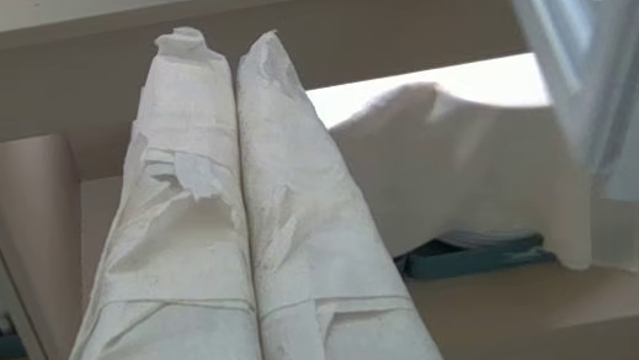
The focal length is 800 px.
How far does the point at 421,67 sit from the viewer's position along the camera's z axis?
62.1cm

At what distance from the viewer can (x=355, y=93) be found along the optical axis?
821 millimetres

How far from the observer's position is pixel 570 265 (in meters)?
0.922

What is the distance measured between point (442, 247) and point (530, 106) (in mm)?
210

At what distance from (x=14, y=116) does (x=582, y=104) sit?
1.253ft

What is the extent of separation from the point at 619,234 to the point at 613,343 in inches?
5.16

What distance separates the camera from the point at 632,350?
1.003 m

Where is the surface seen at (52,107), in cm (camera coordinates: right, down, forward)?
(-19.3, -5.2, 55.3)

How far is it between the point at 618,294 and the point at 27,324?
642 mm

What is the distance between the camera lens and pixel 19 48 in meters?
0.507

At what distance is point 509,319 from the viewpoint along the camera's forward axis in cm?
94.0

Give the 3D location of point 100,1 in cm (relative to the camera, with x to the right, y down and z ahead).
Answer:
(-14.7, -12.0, 51.5)

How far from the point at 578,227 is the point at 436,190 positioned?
153mm

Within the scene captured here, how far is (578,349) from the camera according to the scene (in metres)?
0.974

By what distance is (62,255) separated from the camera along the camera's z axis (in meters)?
0.846

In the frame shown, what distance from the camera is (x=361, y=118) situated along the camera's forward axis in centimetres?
81.2

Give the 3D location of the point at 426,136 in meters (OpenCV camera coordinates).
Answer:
(0.101, -0.044, 0.829)
